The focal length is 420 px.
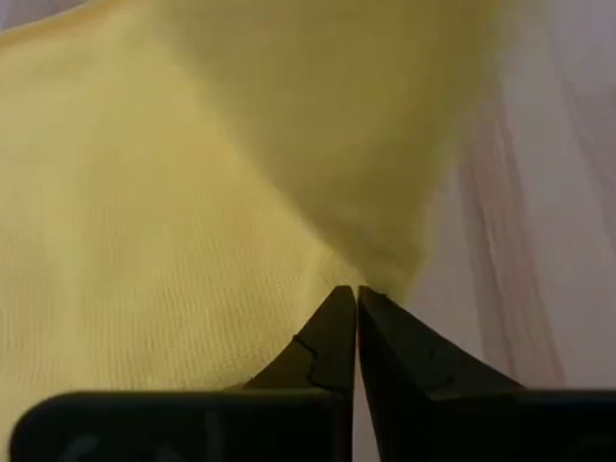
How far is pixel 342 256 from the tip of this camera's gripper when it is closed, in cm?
3.8

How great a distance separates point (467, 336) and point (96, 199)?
14.7cm

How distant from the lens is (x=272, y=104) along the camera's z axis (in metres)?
0.18

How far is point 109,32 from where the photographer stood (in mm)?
211

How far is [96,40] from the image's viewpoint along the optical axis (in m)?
0.21

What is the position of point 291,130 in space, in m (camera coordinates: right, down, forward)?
(-0.007, -0.042, 0.176)

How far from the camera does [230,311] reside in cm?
14.0

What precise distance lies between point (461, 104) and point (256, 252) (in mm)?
106

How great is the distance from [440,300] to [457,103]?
0.289 feet

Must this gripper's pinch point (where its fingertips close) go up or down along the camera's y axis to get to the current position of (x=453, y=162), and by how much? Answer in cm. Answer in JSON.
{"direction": "up", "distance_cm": 4.7}

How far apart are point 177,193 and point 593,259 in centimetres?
15.2

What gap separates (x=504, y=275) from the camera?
0.453 feet

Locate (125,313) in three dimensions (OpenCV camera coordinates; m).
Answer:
(-0.063, 0.029, 0.144)

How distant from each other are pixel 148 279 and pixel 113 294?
0.01 meters

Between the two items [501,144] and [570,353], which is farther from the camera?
[501,144]

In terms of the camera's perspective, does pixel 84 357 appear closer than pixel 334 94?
Yes

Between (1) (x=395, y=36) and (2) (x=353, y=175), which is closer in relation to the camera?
(2) (x=353, y=175)

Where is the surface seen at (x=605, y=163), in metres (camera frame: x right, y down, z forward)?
(0.112, -0.026, 0.153)

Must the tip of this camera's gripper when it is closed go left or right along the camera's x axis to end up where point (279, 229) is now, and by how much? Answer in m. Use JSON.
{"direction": "left", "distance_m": 0.023}

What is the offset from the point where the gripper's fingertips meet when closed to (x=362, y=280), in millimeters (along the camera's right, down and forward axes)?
(6, -3, 32)

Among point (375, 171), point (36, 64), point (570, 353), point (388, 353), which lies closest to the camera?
point (388, 353)

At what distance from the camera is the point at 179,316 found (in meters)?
0.14

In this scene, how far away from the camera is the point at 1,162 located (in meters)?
0.18

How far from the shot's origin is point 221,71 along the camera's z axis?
0.640 ft

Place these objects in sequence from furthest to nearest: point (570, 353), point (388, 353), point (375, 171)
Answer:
point (375, 171) → point (570, 353) → point (388, 353)

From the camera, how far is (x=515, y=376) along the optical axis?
0.12m
